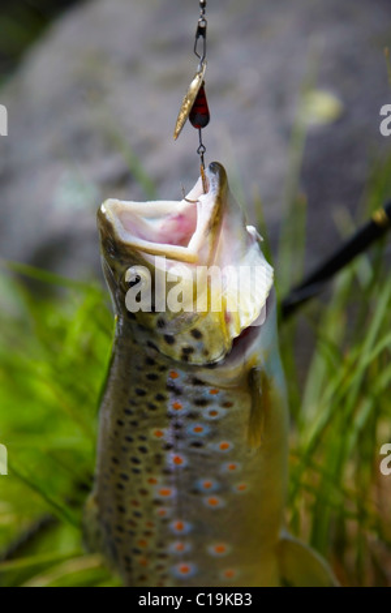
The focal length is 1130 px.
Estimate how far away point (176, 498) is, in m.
0.536
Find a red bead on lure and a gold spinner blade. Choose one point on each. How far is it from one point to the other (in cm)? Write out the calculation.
Red bead on lure: pixel (200, 110), depth ≈ 41.9 cm
Gold spinner blade: pixel (189, 101), depth ≈ 41.0 cm
Difference in the image plane ≈ 0.4 cm
Depth difference = 41.9 - 41.0 = 0.9 cm
Straight-line distance = √(difference in the image plane² + depth difference²) = √(0.4² + 0.9²) = 1.0 cm
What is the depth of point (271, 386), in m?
0.496
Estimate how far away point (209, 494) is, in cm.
53.1
